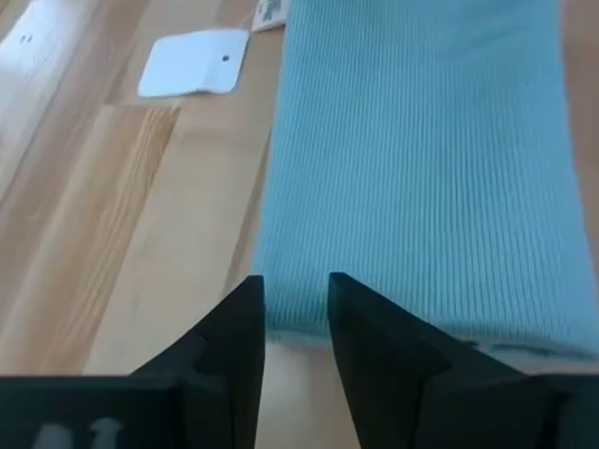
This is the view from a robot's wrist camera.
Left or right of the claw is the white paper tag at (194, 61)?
left

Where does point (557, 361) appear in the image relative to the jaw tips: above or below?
below

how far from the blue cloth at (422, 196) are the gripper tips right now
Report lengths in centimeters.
5 centimeters

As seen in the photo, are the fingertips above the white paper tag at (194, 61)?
no

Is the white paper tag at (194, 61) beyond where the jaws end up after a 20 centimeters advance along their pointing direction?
no

